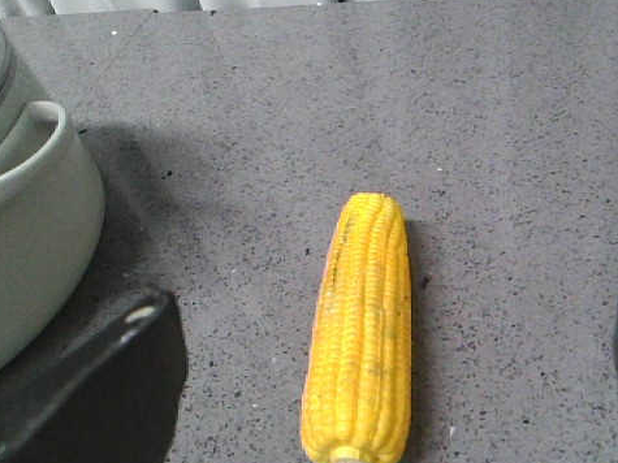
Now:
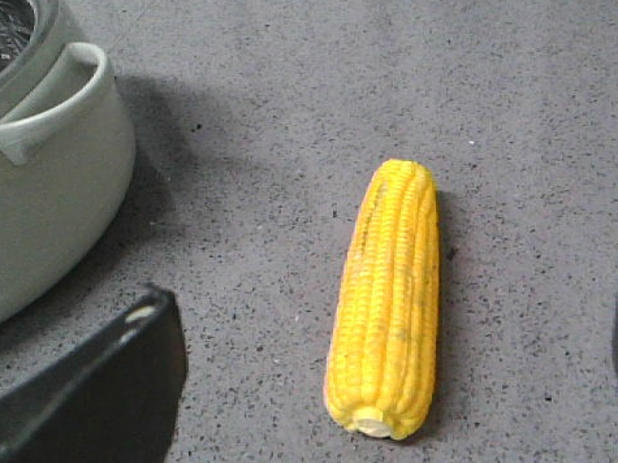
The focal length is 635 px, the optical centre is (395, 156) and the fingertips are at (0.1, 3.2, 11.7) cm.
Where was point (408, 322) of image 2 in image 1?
[380, 356]
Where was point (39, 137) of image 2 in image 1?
[1, 198]
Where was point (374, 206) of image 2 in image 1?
[342, 241]
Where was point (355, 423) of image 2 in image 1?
out of view
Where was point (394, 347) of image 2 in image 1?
[367, 383]
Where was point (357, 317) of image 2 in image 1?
[329, 356]
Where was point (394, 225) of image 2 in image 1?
[363, 259]
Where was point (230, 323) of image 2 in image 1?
[207, 370]
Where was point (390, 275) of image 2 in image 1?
[361, 309]
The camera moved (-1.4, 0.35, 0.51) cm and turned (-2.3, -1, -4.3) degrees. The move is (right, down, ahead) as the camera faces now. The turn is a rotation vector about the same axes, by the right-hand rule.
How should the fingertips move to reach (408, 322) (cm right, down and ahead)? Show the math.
Match in image 1: (380, 356)
Lens distortion: small
With the camera's turn undone = (380, 356) rotated by (2.3, 1, 4.3) degrees = (377, 327)
Disparity in x = 377 - 408 = -31 px
Pixels from centre = 377 - 395 = -18 px
Depth = (focal length * move right - pixels from centre * move ahead) / disparity = (635 * (-1.4) - (-18) * 0.51) / (-31) = (-889 - (-9.18)) / (-31) = -879.82 / (-31) = 28.4 cm
Right of the camera = (x - centre x) * depth / focal length = (408 - 395) * 28.4 / 635 = 0.6 cm
Down from the camera = (y - centre y) * depth / focal length = (322 - 156) * 28.4 / 635 = 7.4 cm
Offset = (right, down, depth) - fingertips = (0.6, 7.4, 28.4) - (0.1, 3.2, 11.7) = (0.5, 4.2, 16.7) cm
Would the fingertips close on that exact spot? no
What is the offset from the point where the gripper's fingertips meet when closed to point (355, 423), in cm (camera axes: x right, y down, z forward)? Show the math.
Match in image 1: out of view, so can't triangulate
Estimated depth: about 27.8 cm
Right of the camera = (x - centre x) * depth / focal length = (355 - 395) * 27.8 / 635 = -1.8 cm
Down from the camera = (y - centre y) * depth / focal length = (423 - 156) * 27.8 / 635 = 11.7 cm
Offset = (right, down, depth) - fingertips = (-1.8, 11.7, 27.8) - (0.1, 3.2, 11.7) = (-1.9, 8.5, 16.1) cm
Would the fingertips close on that exact spot? no
